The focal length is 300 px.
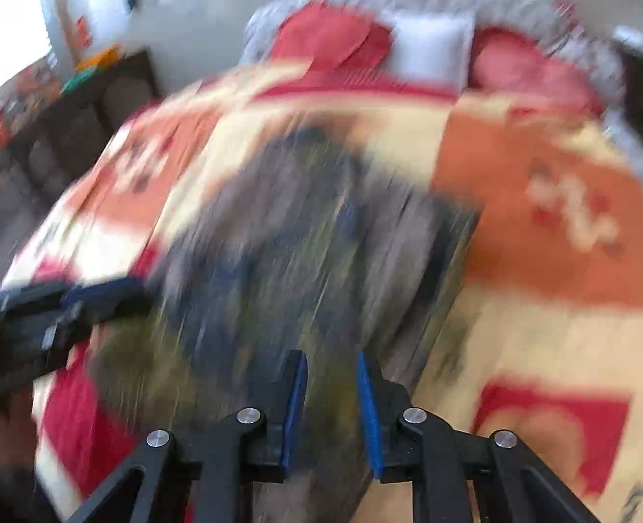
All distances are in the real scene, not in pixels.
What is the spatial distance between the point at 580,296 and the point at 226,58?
1707mm

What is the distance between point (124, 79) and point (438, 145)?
1.937 meters

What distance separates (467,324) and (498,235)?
8.8cm

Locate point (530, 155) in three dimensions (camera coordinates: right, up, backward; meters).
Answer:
(0.248, 0.132, -0.281)

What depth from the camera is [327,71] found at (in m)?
0.509

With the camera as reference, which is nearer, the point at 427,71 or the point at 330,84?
the point at 330,84

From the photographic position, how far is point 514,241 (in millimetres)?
228

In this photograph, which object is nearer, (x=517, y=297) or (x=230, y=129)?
(x=517, y=297)

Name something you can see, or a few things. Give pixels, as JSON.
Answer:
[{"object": "garment", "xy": [312, 248]}]

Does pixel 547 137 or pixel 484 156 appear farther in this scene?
pixel 547 137

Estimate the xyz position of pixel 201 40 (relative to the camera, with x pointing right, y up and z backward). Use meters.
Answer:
(-0.661, 1.211, -1.212)

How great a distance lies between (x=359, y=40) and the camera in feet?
1.961

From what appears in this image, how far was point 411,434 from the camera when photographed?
0.217 feet

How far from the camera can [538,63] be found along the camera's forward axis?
0.517m

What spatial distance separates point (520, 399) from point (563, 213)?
205 millimetres

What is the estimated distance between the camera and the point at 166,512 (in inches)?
1.71

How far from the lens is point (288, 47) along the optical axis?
0.711 meters

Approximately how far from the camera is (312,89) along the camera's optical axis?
42.4cm
